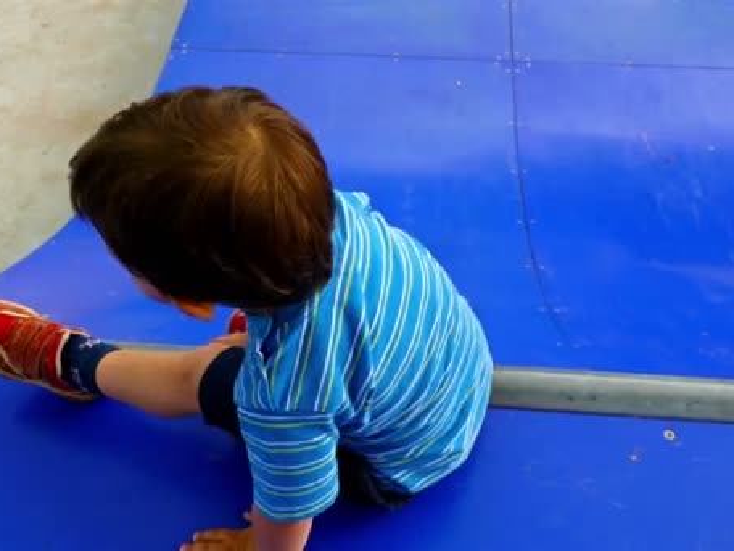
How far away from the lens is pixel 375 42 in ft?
6.52

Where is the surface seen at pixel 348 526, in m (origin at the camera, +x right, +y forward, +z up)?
(-0.02, 1.02, -0.30)

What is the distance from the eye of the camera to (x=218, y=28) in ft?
6.63

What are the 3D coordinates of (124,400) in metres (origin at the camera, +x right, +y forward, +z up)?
(-0.31, 1.11, -0.16)

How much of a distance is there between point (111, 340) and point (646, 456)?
2.55 feet

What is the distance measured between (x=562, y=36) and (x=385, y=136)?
1.79ft

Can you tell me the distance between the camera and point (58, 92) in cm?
231

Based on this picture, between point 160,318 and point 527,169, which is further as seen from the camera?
point 527,169

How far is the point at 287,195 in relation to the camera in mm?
610

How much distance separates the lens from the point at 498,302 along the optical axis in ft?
4.64

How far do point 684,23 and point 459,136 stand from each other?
682 millimetres

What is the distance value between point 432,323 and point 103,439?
0.53 meters

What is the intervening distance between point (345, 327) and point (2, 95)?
76.2 inches

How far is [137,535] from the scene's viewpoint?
3.36ft

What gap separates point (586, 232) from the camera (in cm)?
155

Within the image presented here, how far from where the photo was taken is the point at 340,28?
2.03m

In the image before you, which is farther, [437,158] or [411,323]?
[437,158]

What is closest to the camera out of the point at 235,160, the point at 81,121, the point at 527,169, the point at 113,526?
the point at 235,160

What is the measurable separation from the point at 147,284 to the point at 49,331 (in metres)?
0.49

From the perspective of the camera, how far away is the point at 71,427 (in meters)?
1.13

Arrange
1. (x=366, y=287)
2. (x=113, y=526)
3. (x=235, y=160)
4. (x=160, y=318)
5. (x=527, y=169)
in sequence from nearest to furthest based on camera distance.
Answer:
(x=235, y=160) → (x=366, y=287) → (x=113, y=526) → (x=160, y=318) → (x=527, y=169)

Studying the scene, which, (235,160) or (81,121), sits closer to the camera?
(235,160)

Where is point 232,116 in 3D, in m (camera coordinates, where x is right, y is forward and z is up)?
(-0.10, 0.62, 0.12)
